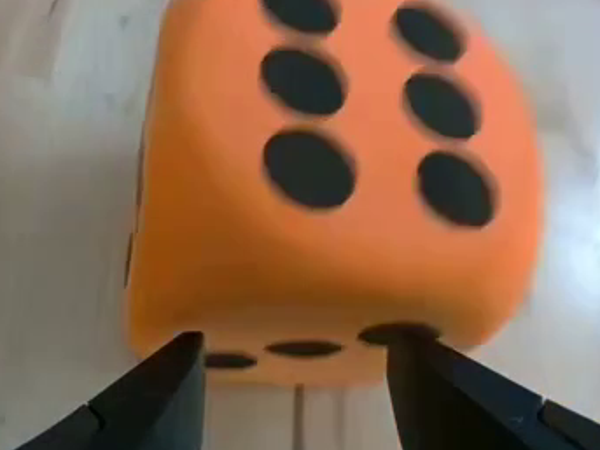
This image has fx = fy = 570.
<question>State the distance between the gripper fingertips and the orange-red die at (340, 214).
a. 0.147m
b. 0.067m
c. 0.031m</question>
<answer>c. 0.031m</answer>
